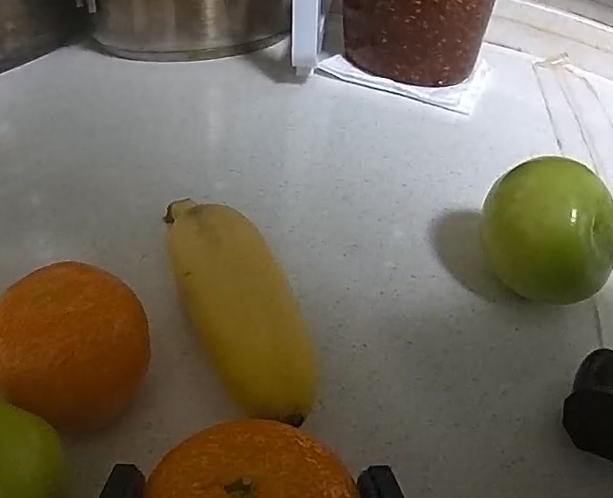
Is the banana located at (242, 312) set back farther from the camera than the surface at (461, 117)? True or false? False.
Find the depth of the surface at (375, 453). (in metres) About 0.138 m.
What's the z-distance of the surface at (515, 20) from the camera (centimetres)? About 40.1 cm.
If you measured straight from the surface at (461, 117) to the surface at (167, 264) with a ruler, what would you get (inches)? About 7.6 in.
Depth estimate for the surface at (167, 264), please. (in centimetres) About 18.9 cm.
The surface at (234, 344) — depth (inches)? About 5.3 in.
